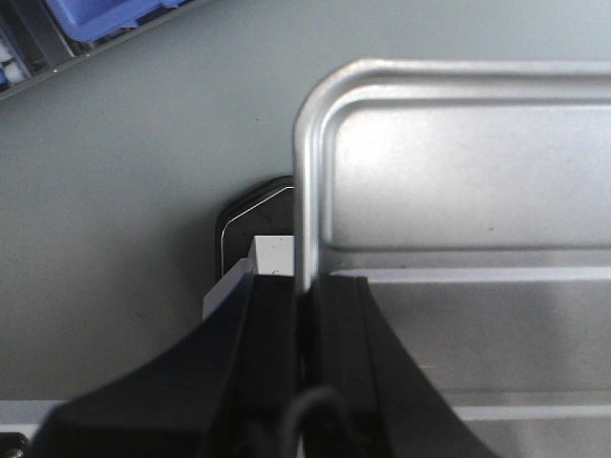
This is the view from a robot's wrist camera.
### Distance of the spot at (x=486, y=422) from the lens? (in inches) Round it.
Somewhere near 6 inches.

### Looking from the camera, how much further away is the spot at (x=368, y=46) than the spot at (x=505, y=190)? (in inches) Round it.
By about 37 inches.

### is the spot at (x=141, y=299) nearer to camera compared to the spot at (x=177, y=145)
No

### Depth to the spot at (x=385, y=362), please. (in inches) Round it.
I'd say 3 inches.

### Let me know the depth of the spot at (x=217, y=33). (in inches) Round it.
Maybe 35 inches.

